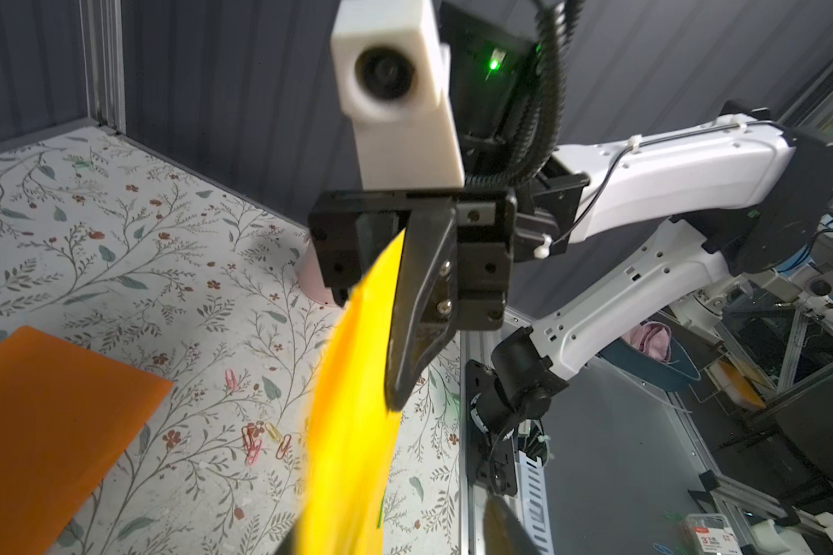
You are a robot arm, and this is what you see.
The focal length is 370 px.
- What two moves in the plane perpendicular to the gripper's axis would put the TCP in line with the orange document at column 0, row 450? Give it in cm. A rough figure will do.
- left 32 centimetres; down 14 centimetres
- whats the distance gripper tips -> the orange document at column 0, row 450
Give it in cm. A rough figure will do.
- 38 centimetres
